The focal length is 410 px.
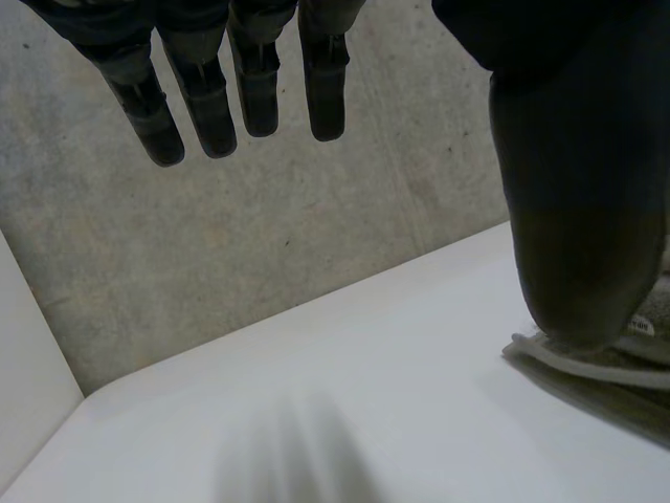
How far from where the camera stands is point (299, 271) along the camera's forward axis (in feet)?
2.143

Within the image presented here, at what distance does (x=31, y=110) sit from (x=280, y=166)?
0.340m

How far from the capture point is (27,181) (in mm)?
559

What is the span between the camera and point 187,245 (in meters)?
0.613

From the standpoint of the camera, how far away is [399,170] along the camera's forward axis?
67.1 centimetres

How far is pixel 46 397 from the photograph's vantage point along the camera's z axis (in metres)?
0.507

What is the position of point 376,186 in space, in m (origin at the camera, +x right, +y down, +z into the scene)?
(0.065, -0.112, 0.665)

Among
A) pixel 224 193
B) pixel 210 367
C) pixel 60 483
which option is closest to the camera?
pixel 60 483

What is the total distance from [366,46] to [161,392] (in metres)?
0.575

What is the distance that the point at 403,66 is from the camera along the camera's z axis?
654 millimetres

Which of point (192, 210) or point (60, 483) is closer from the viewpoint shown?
point (60, 483)

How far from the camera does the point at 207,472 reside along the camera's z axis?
0.314 meters

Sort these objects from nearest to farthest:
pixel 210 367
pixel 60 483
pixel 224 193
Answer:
1. pixel 60 483
2. pixel 210 367
3. pixel 224 193

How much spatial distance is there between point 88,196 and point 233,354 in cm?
30.6

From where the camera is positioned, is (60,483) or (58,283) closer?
(60,483)

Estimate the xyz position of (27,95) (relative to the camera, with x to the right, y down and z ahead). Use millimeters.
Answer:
(-415, -214, 548)

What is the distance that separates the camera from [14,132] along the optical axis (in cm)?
55.0

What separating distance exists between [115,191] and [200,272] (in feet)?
0.543

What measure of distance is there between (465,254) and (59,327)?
0.606 metres

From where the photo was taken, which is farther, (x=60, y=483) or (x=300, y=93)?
(x=300, y=93)

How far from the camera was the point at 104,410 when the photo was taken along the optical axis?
50.8 cm

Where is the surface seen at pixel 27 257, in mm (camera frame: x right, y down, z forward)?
(-431, 3, 569)

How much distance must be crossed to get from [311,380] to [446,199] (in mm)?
421
